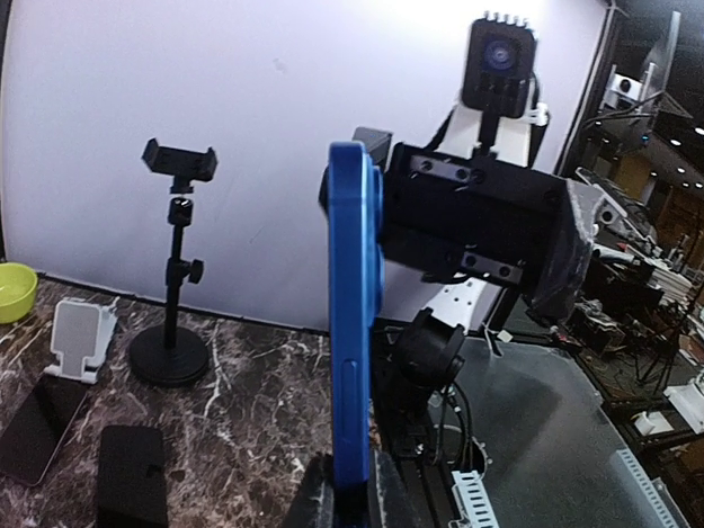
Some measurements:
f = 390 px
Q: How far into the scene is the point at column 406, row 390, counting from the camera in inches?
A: Its depth is about 19.3 inches.
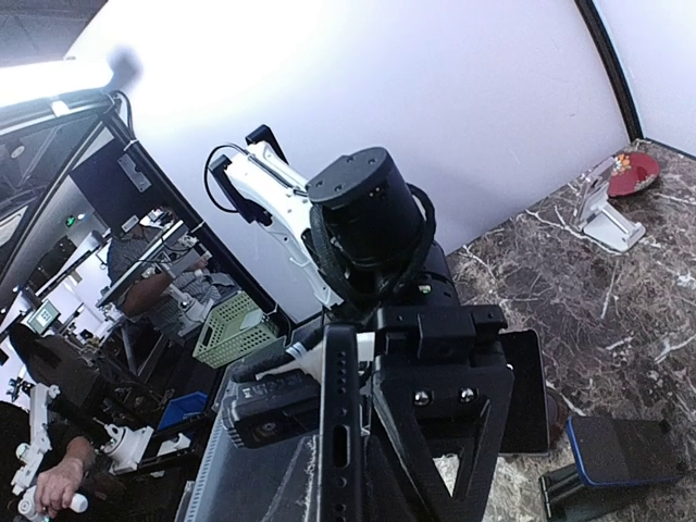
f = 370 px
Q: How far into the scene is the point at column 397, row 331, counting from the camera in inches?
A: Its depth is about 6.7 inches.
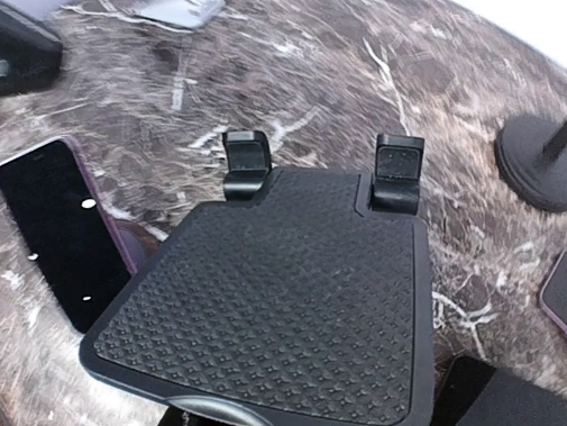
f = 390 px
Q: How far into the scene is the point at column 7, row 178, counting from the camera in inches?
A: Its depth is about 8.2 inches.
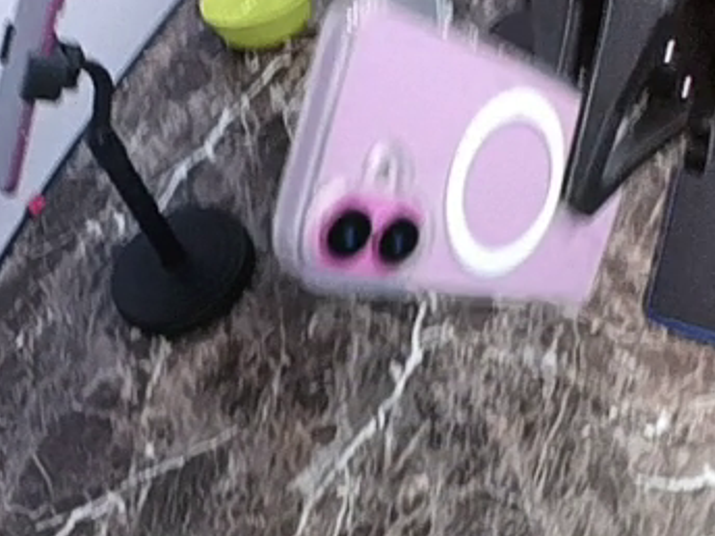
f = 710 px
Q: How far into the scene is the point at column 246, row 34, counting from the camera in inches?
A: Its depth is about 25.6 inches.
